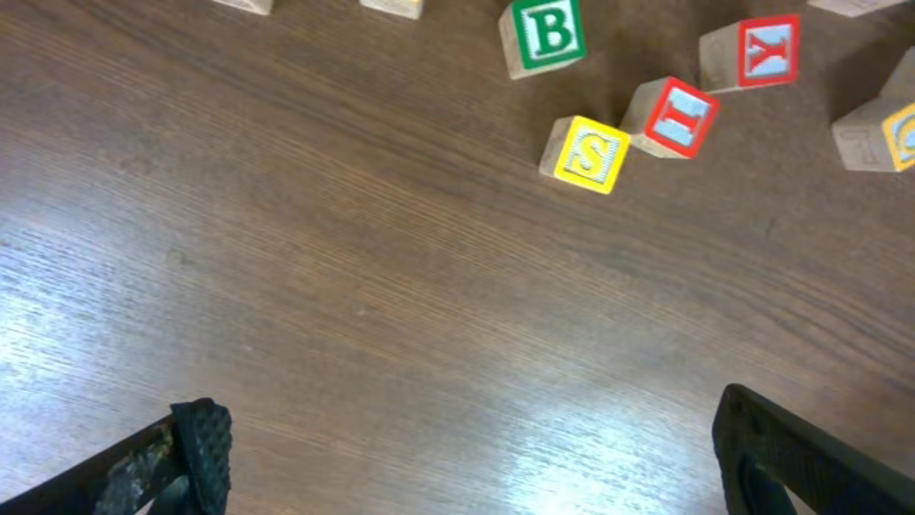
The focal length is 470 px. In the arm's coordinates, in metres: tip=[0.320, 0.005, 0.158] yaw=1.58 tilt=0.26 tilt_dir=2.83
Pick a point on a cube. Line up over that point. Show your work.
Cube: pixel (586, 150)
Where the gripper would land: (432, 255)
Gap right in the picture ≈ 0.074 m
Gap up in the picture ≈ 0.057 m
Picture right, in the arm's axes = (cos(yaw), sin(yaw)) = (cos(1.58), sin(1.58)) = (-0.009, 1.000)
Picture up, in the arm's axes = (-sin(yaw), cos(yaw)) = (-1.000, -0.009)
Move = gap right × picture right + gap up × picture up = 0.074 × (-0.009, 1.000) + 0.057 × (-1.000, -0.009) = (-0.058, 0.073) m
Target = tip + move = (0.320, 0.005) + (-0.058, 0.073) = (0.262, 0.078) m
Length of the move = √((-0.058)² + 0.073²) = 0.093 m
Already lined up (within 0.02 m)? 0.093 ≥ 0.02, so no
